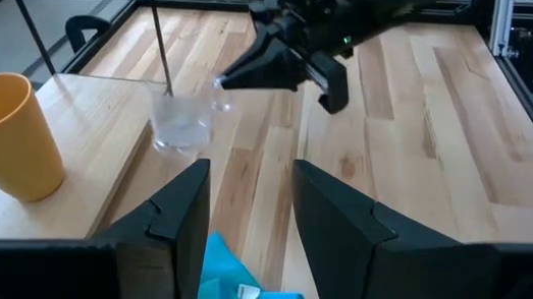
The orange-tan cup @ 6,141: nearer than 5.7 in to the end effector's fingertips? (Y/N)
N

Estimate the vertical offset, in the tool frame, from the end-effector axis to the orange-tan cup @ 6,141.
down by 2.4 in

